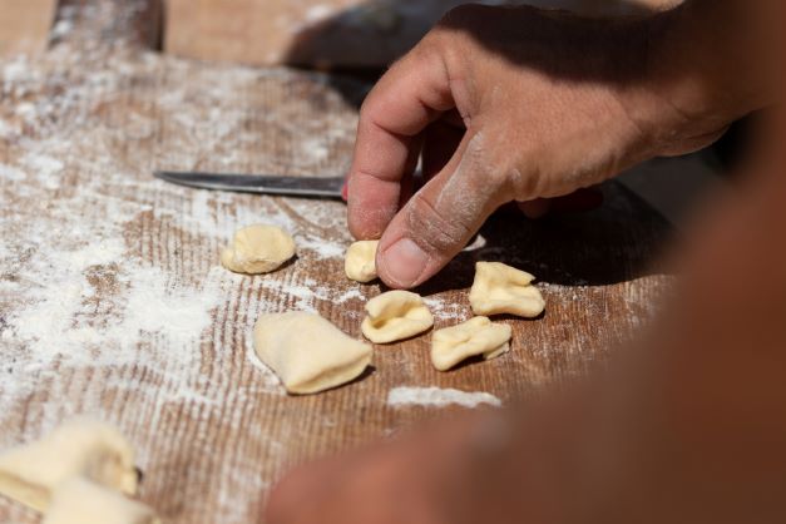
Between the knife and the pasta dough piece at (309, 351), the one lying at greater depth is the knife.
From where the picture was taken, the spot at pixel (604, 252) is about sixty-three centimetres away.
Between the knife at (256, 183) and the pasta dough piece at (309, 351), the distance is fourteen centimetres.
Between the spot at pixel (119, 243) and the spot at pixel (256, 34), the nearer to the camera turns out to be the spot at pixel (119, 243).
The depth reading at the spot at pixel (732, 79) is fifty-three centimetres.
